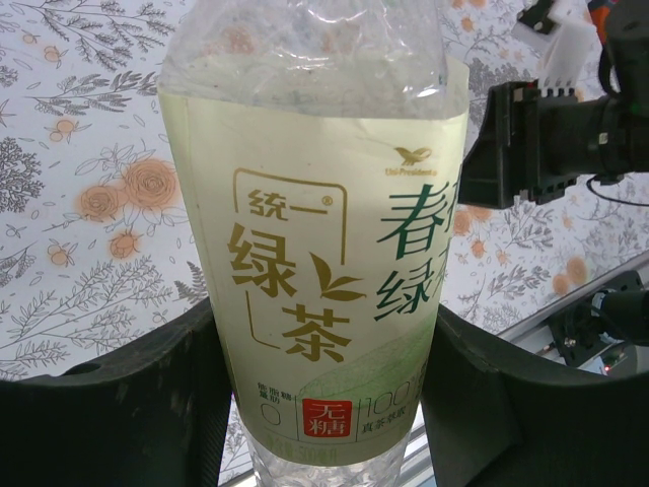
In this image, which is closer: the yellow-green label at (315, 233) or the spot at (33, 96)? The yellow-green label at (315, 233) is closer.
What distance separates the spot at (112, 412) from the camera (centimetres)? Close to 6.1cm.
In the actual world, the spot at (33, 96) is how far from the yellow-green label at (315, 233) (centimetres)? approx 35.3cm
